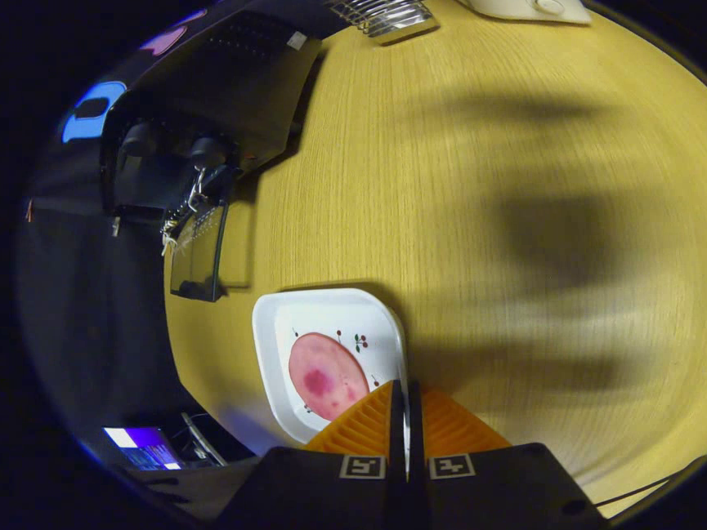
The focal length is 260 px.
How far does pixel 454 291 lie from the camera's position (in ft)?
0.444

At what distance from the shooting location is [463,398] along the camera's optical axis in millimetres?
131

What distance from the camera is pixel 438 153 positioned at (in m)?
0.139

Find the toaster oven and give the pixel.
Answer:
(204,138)

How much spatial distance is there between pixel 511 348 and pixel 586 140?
145 mm

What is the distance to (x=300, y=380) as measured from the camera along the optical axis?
0.657 ft

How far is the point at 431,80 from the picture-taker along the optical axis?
14.0 centimetres

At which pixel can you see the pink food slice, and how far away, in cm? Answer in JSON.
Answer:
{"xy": [326, 376], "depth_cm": 18.1}

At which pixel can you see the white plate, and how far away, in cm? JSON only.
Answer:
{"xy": [270, 332], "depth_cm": 21.7}

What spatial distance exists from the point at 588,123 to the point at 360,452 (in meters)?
0.212

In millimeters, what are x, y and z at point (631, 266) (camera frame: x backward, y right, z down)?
(-75, 136, 0)

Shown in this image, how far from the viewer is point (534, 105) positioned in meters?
0.100

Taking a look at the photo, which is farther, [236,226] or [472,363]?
[236,226]

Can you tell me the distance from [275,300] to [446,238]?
142 millimetres

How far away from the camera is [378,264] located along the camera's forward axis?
0.165 meters

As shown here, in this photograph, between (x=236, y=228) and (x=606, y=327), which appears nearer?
(x=606, y=327)

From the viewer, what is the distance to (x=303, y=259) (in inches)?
8.15

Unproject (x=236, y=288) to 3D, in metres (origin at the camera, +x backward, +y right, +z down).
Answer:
(-0.278, -0.135, 0.029)

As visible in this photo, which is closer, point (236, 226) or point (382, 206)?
point (382, 206)

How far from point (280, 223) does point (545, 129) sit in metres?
0.217
